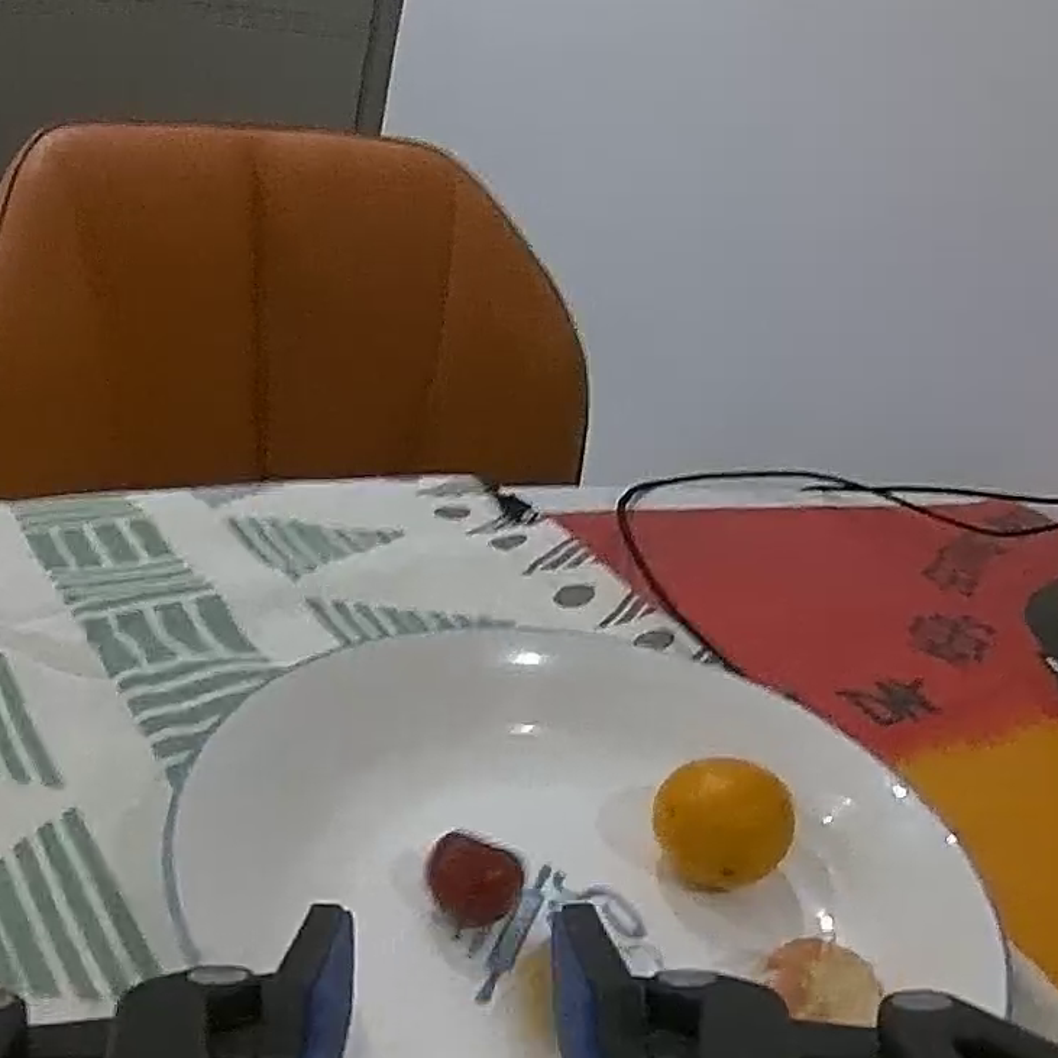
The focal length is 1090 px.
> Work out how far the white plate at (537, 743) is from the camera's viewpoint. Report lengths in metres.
0.321 metres
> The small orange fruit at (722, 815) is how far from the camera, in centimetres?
27.7 centimetres
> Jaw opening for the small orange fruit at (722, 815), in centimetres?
3.9 centimetres
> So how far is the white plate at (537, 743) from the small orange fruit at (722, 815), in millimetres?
66 millimetres
